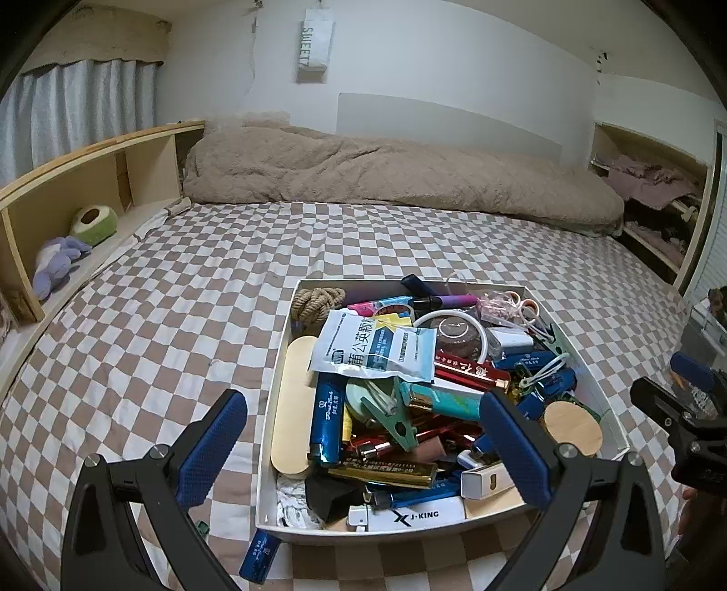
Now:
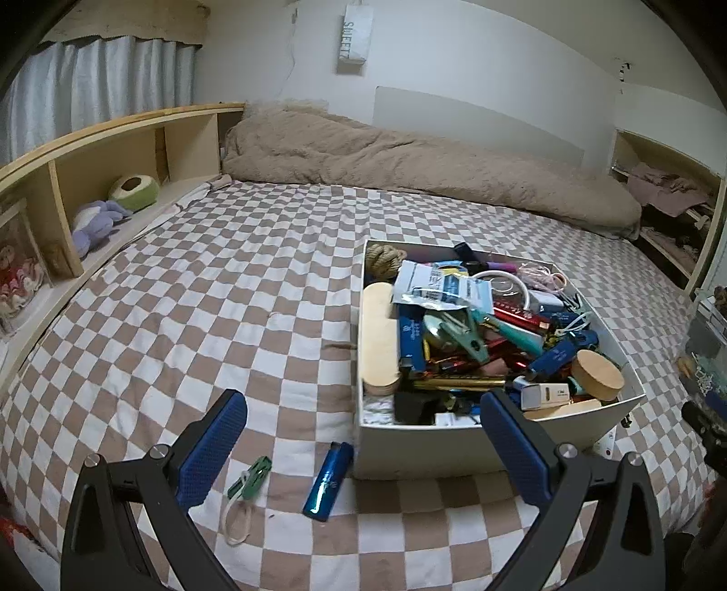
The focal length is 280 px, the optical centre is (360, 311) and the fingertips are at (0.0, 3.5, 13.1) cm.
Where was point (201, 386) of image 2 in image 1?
[145, 444]
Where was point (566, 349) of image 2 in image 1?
[531, 409]
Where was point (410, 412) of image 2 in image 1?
[320, 506]
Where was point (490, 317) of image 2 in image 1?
[421, 391]
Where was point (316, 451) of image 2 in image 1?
[251, 516]
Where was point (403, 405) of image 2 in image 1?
[314, 497]
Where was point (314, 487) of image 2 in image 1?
[248, 552]
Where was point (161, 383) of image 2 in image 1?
[110, 441]
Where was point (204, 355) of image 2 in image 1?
[147, 411]
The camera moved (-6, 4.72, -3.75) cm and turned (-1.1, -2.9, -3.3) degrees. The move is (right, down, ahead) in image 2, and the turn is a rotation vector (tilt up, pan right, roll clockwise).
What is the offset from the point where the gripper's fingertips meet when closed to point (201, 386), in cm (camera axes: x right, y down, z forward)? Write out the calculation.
In image 1: (145, 444)
Lens distortion: too large to triangulate
Depth by eye ≈ 26.9 cm
Right of the camera ≈ -17.8 cm
Down from the camera ≈ 8.3 cm
Offset = (right, down, depth) - fingertips = (-17.8, 8.3, 26.9) - (0.0, 3.5, 13.1) = (-17.8, 4.8, 13.8) cm
Between the fingers? no
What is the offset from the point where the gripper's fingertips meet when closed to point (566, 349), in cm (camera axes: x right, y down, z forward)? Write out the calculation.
In image 1: (531, 409)
Lens distortion: too large to triangulate
Depth by eye ≈ 21.8 cm
Right of the camera ≈ 20.3 cm
Down from the camera ≈ 3.7 cm
Offset = (right, down, depth) - fingertips = (20.3, 3.7, 21.8) - (0.0, 3.5, 13.1) = (20.3, 0.2, 8.7) cm
Between the fingers? no
